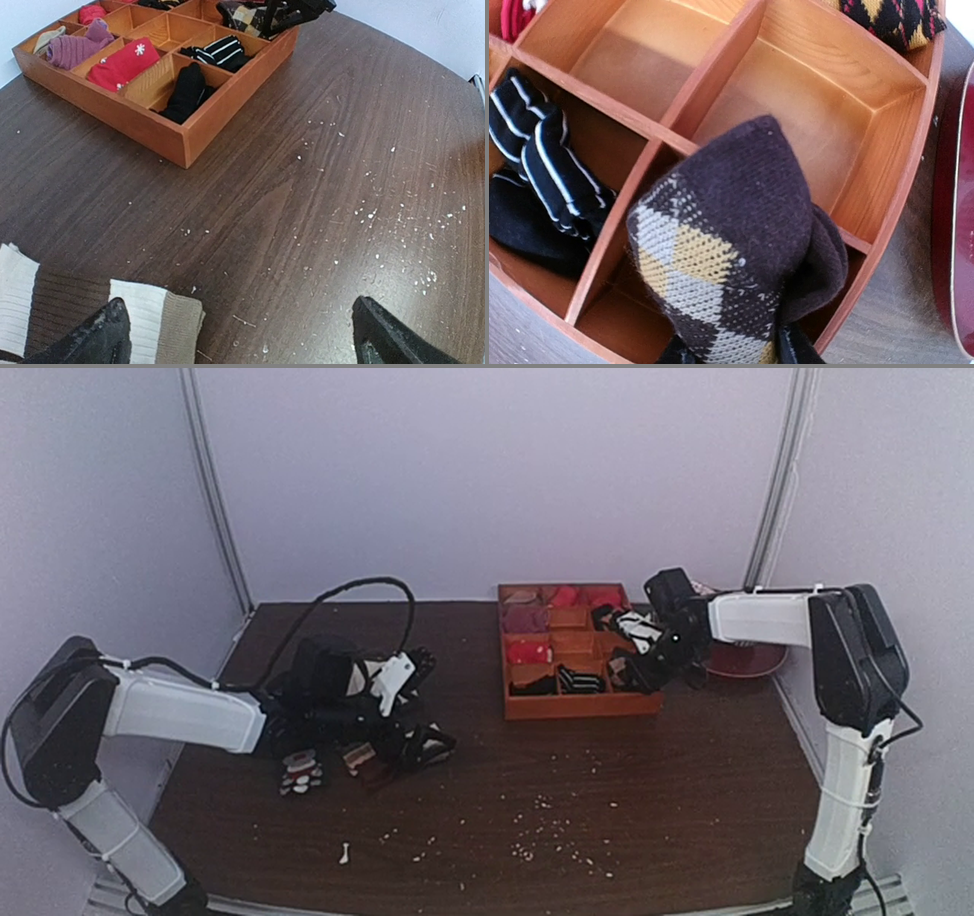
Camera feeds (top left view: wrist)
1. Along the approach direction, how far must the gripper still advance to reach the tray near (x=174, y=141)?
152 mm
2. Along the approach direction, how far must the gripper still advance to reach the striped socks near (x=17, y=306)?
30 mm
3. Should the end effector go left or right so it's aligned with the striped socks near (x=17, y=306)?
left
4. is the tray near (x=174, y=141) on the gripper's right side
no
